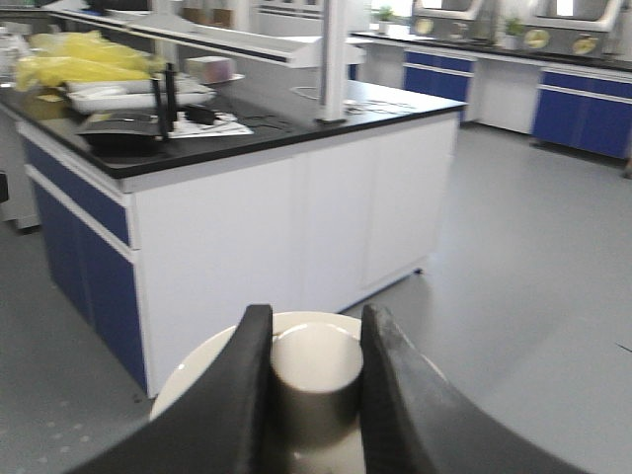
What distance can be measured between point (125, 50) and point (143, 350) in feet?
3.81

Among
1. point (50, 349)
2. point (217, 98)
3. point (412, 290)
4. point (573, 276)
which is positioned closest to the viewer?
point (50, 349)

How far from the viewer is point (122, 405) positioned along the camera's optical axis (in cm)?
140.8

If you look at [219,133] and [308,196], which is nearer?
[219,133]

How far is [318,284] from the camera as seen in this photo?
5.680 feet

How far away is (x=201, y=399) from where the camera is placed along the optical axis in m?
0.08

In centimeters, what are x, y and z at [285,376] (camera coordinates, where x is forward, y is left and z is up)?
(10.4, 0.6, -3.3)

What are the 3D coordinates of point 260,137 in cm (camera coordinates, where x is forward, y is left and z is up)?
(134.6, 14.7, 22.9)

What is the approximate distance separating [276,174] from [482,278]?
4.212 ft

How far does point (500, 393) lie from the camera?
5.189ft

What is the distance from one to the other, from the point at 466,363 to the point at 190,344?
942 millimetres

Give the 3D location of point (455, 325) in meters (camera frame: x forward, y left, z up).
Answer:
(1.902, -0.550, -0.405)

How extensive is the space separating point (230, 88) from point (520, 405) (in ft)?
5.16

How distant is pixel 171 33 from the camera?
183.2 cm

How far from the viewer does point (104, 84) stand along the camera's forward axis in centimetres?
161.1

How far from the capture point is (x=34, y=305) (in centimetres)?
184.0

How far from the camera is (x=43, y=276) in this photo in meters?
2.02

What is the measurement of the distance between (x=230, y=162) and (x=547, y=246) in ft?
6.55

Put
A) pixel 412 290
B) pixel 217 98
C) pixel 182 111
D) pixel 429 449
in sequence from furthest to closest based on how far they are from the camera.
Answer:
pixel 412 290, pixel 217 98, pixel 182 111, pixel 429 449

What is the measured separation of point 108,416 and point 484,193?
2665 millimetres

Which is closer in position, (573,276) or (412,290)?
(412,290)

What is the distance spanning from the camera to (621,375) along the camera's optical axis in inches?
66.94

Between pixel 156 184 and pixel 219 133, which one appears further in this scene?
pixel 219 133
